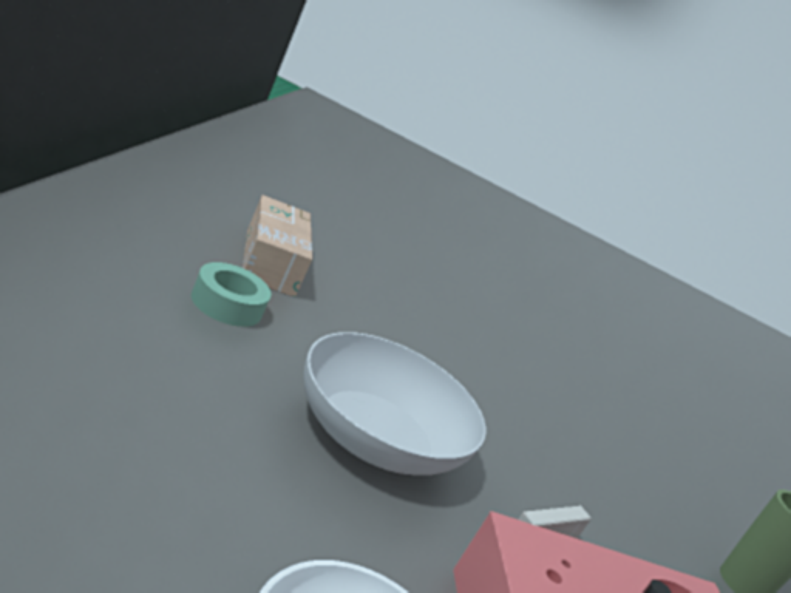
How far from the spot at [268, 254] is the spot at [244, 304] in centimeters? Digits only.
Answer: 7
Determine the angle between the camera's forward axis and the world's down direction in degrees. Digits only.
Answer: 67
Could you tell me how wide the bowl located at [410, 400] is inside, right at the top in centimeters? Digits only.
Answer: 12
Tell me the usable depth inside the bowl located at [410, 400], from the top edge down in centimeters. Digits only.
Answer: 3
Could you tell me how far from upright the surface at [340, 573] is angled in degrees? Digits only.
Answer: 14
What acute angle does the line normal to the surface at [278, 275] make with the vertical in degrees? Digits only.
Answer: 90
